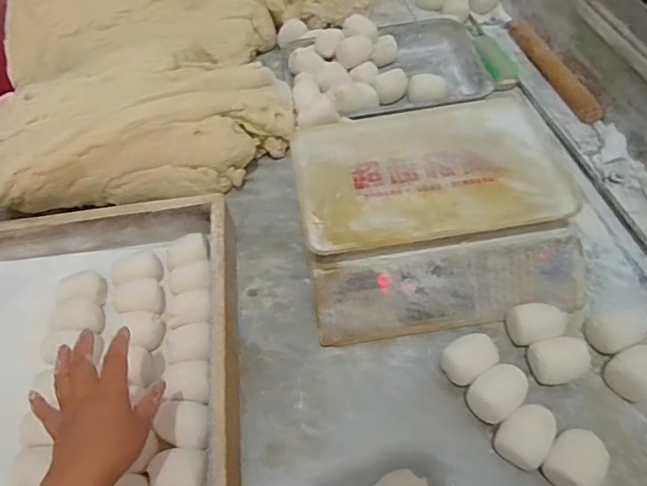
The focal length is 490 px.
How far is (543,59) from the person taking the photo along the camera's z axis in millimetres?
947

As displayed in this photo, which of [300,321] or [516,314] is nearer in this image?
[516,314]

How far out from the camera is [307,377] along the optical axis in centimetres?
58.6

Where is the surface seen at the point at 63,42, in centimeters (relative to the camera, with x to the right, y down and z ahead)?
(-48.4, -36.9, 93.1)

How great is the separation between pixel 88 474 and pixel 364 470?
0.927 ft

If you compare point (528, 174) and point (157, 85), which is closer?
point (528, 174)

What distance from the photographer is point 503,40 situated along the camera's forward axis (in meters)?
1.031

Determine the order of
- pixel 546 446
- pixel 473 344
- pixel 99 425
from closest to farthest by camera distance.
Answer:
pixel 99 425 < pixel 546 446 < pixel 473 344

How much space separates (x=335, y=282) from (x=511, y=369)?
221mm

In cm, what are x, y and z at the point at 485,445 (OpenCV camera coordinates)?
(17.5, 22.1, 52.3)

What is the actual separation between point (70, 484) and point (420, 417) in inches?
14.26

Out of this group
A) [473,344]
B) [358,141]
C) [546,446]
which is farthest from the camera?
[358,141]

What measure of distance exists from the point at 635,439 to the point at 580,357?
98 mm

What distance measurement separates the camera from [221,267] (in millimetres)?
607

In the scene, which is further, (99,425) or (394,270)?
(394,270)

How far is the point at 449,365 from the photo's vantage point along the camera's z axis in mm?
564

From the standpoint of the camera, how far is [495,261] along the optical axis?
607 mm

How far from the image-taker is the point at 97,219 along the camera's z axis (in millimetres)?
683

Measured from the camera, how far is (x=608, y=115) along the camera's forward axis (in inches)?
32.39

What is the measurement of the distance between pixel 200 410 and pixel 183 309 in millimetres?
139

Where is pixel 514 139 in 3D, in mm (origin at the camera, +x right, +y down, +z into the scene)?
(262, -140, 698)

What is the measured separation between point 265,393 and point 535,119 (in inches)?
25.68

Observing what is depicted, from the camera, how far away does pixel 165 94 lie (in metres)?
0.737
